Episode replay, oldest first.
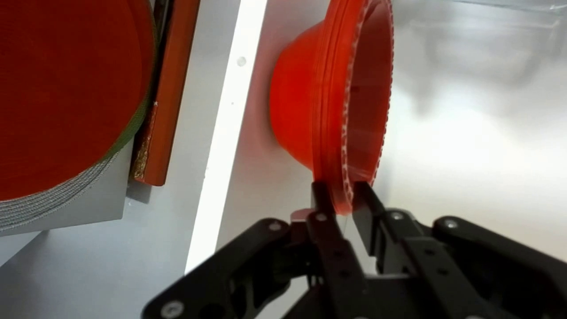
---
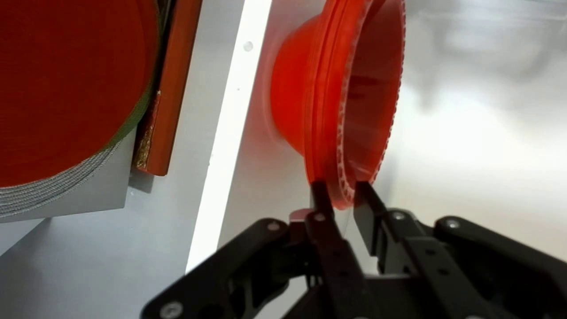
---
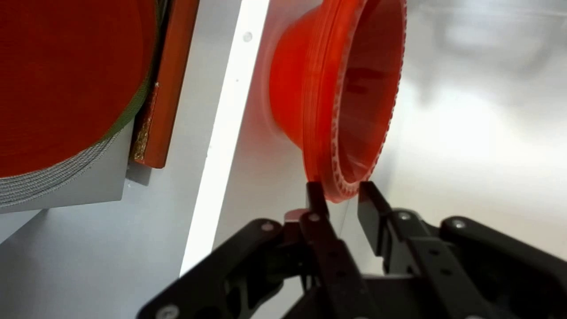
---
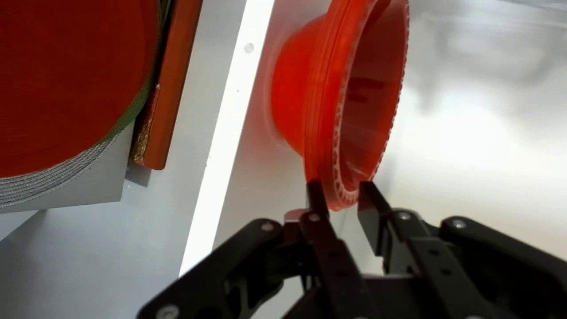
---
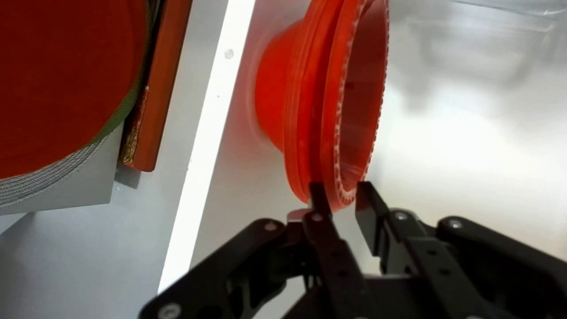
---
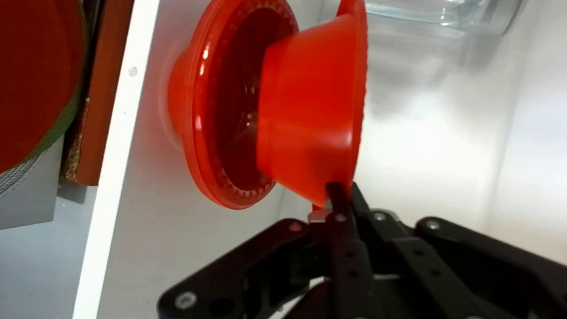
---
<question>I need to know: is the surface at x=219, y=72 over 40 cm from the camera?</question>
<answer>No</answer>
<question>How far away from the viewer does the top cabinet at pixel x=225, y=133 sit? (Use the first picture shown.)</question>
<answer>About 19.7 cm</answer>
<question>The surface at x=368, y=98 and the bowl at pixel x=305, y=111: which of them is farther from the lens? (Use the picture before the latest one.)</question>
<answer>The surface at x=368, y=98</answer>
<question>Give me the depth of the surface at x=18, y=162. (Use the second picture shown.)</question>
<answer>About 42.4 cm</answer>
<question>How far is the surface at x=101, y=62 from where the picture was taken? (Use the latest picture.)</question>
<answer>About 57.7 cm</answer>
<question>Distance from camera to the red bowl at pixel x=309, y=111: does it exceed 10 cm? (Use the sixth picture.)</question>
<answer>Yes</answer>
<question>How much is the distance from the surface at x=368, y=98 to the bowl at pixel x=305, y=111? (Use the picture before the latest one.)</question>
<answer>About 11.0 cm</answer>
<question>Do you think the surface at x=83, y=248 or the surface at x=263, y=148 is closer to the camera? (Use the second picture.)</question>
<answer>The surface at x=263, y=148</answer>
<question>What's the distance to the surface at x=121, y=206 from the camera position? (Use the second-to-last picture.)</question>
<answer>About 66.5 cm</answer>
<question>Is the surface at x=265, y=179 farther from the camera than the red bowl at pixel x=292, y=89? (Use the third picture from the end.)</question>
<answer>Yes</answer>
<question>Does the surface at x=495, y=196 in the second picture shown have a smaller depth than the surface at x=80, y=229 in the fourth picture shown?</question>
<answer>Yes</answer>
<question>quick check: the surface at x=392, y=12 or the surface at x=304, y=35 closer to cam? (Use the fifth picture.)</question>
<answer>The surface at x=304, y=35</answer>
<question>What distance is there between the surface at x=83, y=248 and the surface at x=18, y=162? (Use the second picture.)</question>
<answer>About 37.4 cm</answer>
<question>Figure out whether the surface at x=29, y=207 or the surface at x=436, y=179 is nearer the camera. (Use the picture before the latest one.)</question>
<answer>The surface at x=436, y=179</answer>
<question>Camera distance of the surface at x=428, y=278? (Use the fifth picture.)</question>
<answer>About 8.6 cm</answer>
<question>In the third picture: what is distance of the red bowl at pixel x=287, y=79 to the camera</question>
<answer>About 18.8 cm</answer>
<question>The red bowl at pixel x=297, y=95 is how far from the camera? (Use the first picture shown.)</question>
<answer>About 18.3 cm</answer>
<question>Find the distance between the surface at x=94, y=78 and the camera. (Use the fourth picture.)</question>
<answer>About 48.4 cm</answer>
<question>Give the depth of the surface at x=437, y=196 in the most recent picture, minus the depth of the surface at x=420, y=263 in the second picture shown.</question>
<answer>31.7 cm</answer>
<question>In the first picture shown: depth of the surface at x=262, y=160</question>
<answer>About 22.1 cm</answer>
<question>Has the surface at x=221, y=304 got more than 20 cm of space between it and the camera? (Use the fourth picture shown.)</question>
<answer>No</answer>
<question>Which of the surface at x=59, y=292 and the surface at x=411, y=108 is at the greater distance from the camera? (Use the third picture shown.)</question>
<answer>The surface at x=59, y=292</answer>
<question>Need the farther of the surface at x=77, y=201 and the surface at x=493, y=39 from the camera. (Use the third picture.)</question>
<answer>The surface at x=77, y=201</answer>
